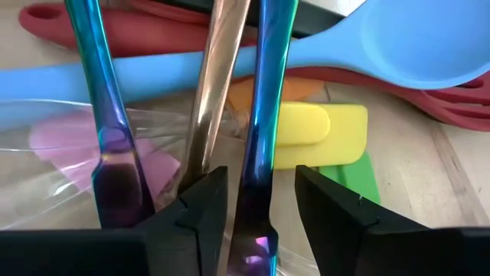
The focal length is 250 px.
Q: camera view, up or down, to get the fingers pointed at the blue spoon at pixel (414, 42)
A: up
Q: How long is a straight line from the fingertips to the thin shiny blue stick at pixel (123, 198) (inches)? No need to be exact. Digits only.
A: 2
Q: From the jaws, how far left or right is the blue spoon at pixel (414, 42) (inches)? No need to be exact. Digits only. Positive means left.
A: -3
